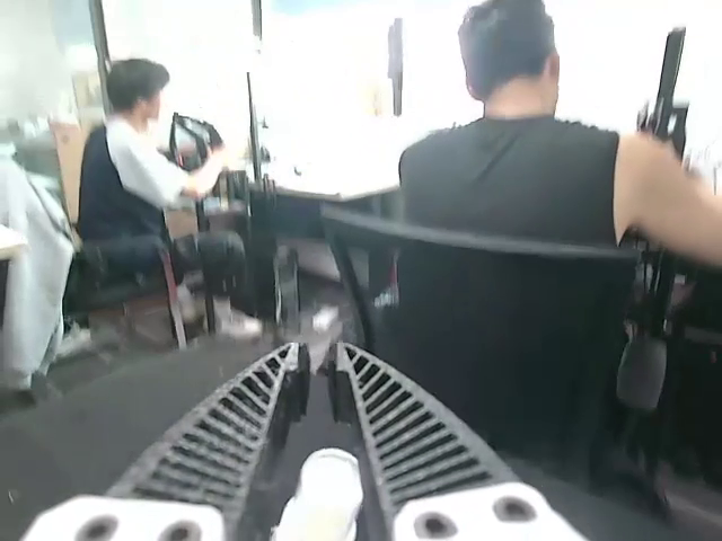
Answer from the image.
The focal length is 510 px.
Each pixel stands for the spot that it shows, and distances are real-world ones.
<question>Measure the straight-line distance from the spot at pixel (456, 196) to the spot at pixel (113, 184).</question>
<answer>Estimated: 1355 mm.</answer>
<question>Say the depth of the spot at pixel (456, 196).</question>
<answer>Approximately 734 mm.</answer>
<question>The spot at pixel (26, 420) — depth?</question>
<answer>Roughly 552 mm.</answer>
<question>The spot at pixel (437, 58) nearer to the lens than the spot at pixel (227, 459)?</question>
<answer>Nope</answer>
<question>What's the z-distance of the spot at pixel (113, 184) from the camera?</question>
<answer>It's about 1693 mm away.</answer>
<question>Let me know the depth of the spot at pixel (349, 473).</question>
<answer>I'd say 441 mm.</answer>
